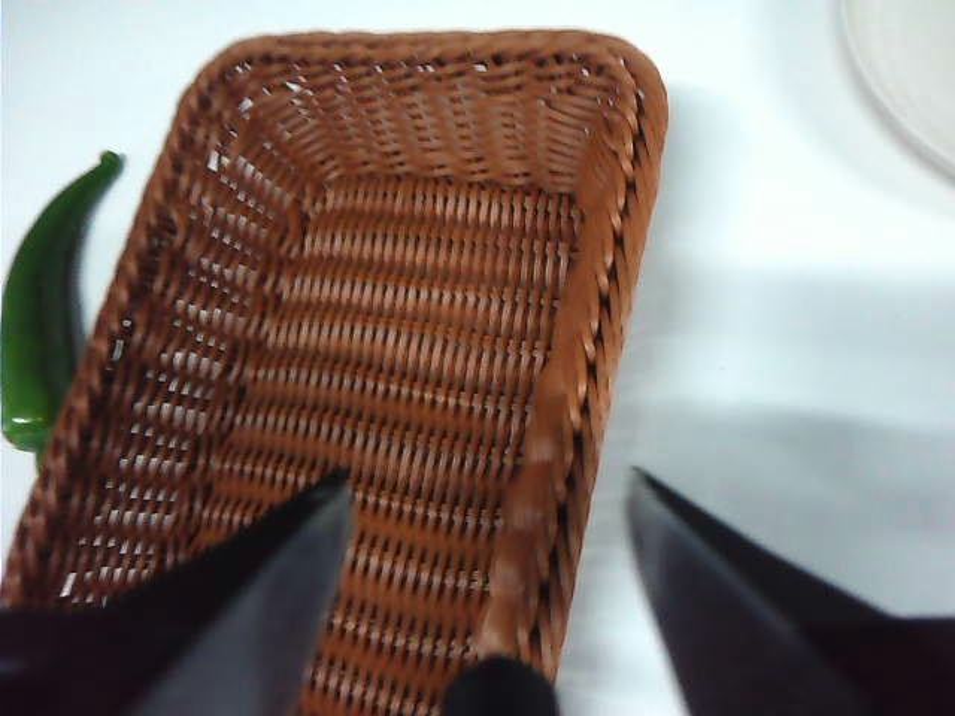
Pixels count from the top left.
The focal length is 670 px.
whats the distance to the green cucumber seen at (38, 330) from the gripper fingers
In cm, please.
27.5 cm
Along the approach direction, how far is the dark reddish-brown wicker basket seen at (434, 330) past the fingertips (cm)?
15.2 cm
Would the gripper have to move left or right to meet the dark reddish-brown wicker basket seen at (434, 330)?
Left
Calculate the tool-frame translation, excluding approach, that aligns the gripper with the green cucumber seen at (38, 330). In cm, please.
Left: 20.3 cm, then down: 2.7 cm
